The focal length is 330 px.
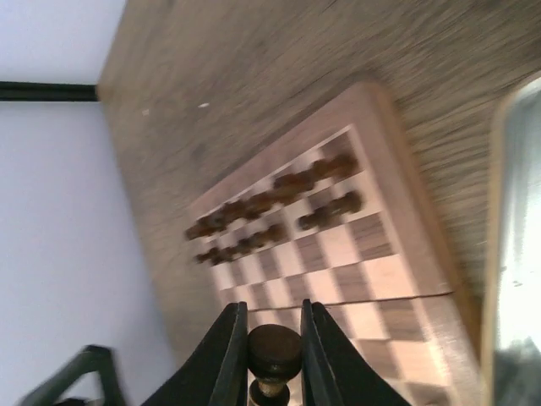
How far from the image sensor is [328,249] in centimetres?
26.0

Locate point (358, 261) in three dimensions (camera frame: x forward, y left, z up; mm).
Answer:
(240, -66, -43)

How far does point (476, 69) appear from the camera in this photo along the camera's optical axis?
0.184 meters

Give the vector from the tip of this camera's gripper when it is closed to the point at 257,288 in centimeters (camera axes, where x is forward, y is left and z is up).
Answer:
(25.0, 1.4, -5.5)

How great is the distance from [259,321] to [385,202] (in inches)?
8.23

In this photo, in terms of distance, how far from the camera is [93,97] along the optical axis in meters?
0.761

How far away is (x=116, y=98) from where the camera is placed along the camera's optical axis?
2.074 feet

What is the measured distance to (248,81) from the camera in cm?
33.2

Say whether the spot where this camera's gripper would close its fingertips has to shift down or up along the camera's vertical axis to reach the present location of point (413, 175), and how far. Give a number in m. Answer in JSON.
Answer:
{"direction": "up", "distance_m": 0.052}

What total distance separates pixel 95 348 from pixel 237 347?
0.481ft

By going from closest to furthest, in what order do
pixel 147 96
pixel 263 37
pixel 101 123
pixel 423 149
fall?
pixel 423 149 → pixel 263 37 → pixel 147 96 → pixel 101 123

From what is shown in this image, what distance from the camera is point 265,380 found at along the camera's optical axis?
8.6cm

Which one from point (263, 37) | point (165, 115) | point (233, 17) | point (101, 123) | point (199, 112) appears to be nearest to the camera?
point (263, 37)

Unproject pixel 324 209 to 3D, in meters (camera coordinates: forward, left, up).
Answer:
(0.251, -0.042, -0.005)

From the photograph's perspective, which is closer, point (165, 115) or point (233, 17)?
point (233, 17)

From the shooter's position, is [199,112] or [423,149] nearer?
[423,149]

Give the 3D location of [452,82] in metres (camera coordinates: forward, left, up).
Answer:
(0.194, -0.109, 0.072)

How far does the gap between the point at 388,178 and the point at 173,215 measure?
397 millimetres

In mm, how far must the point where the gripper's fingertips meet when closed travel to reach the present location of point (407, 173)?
150

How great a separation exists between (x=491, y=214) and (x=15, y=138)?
813mm

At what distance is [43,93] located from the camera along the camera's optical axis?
2.279 feet

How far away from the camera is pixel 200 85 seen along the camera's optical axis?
0.400m

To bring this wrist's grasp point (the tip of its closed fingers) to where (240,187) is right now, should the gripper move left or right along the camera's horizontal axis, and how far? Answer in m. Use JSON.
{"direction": "left", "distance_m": 0.030}

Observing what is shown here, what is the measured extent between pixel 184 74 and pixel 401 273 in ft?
1.168

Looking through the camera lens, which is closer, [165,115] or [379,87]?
[379,87]

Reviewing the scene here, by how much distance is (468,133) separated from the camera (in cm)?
19.3

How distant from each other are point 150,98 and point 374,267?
0.439 metres
